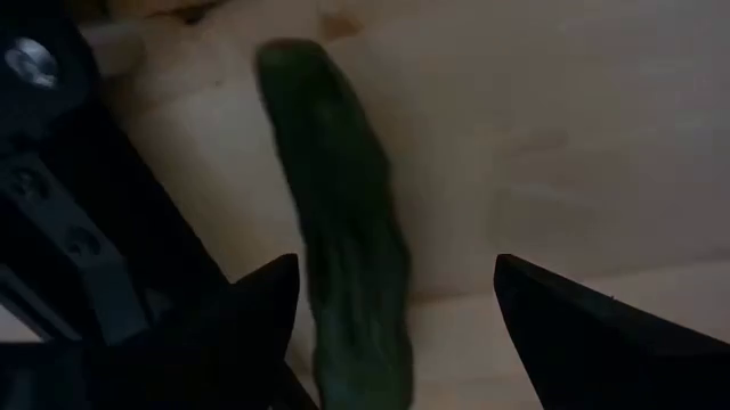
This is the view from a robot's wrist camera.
### Find the distance between the cucumber @ <343, 229> and the camera. In centimetres, please.
10.4 cm

### Is the camera closer to the spot at <436, 296> than to the spot at <380, 218>? Answer yes or no.
no

### Distance from camera: which is greater, the spot at <585, 309> or the spot at <365, 237>?
the spot at <365, 237>

### How far does the spot at <378, 257> lie from the point of view of this shot? In centimetres, please.
10.9 cm

### what is distance of the spot at <152, 130> to the camera
In centimetres, please.
11.0 cm

### What's the camera's distance to the spot at <224, 117>? In centimetres, please.
10.5 cm

### I need the actual distance from the cucumber @ <343, 229> to the spot at <585, 309>, not the on-screen one. In centimetres, please.
6.0 cm

